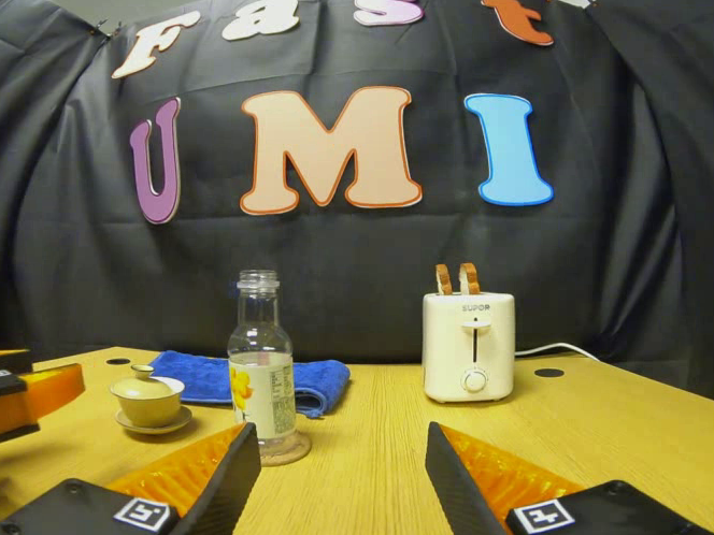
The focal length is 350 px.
What is the depth value of the cream toaster near x=468, y=346 (inches)? 16.8 inches
How far off is pixel x=168, y=48 from whoever took this picture (inches)? 29.5 inches
Range to the yellow-fruit label near x=261, y=375 (inches)? 11.3 inches
Guess how far pixel x=483, y=142 is from the lens. Give it in inches. 26.2 inches
what is distance of pixel x=444, y=447 to the camera
Give it in inches. 4.6 inches
depth of pixel x=556, y=161
Give it in inches. 25.2 inches
Can you tell how far pixel x=131, y=182 is from the camera (inches)? 27.8 inches
